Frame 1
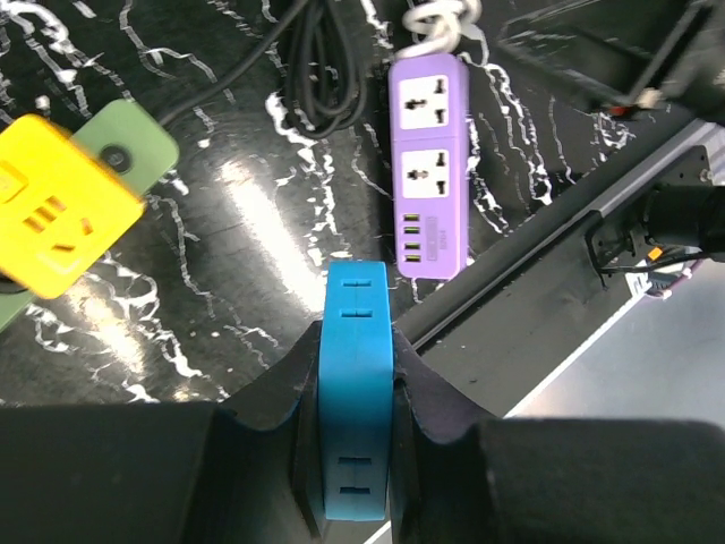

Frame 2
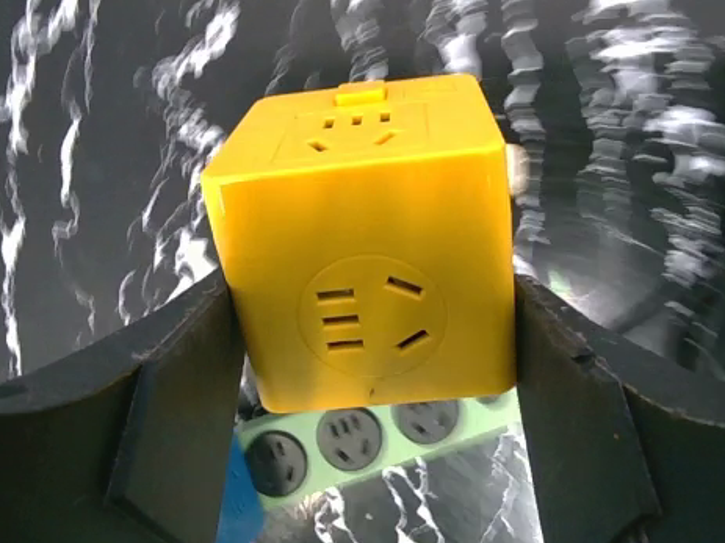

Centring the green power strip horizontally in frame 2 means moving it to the left.
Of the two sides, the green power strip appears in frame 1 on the left.
